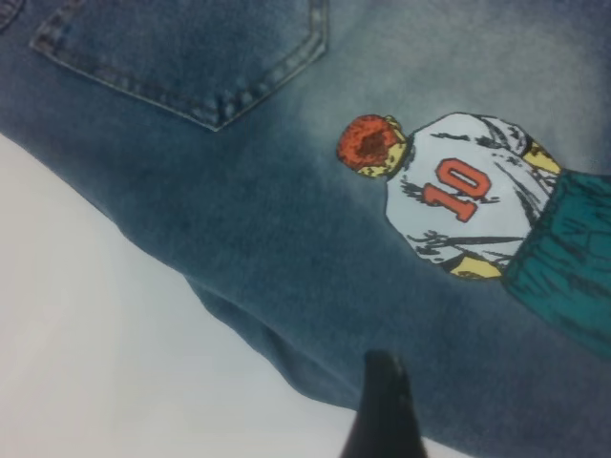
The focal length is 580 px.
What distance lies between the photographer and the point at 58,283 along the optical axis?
12.94 inches

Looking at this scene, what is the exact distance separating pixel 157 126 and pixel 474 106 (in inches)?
5.81

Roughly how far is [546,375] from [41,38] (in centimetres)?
28.2

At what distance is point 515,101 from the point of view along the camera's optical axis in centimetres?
22.3

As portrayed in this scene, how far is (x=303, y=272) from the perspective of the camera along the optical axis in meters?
0.239

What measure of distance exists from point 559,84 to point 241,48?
137 millimetres

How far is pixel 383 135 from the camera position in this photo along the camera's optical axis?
0.776 ft

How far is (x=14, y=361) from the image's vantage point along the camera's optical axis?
331 millimetres

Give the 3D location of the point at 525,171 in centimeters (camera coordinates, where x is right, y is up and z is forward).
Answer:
(8.3, 2.3, 21.7)

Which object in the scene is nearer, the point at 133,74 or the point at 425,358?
the point at 425,358

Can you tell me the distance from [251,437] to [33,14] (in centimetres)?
24.4

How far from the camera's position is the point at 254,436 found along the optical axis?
29.3 centimetres

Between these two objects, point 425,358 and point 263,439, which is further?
point 263,439

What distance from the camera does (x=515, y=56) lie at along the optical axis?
226 millimetres

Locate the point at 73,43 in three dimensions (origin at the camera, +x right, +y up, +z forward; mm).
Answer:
(-114, 96, 294)

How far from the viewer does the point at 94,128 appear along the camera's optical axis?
290mm

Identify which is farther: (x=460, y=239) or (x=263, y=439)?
(x=263, y=439)

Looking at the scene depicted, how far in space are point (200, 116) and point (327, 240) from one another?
91 millimetres

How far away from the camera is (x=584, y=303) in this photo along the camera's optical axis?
0.683ft

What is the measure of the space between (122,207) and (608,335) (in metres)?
0.215

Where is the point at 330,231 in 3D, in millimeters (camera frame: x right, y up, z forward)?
(13, 1, 239)
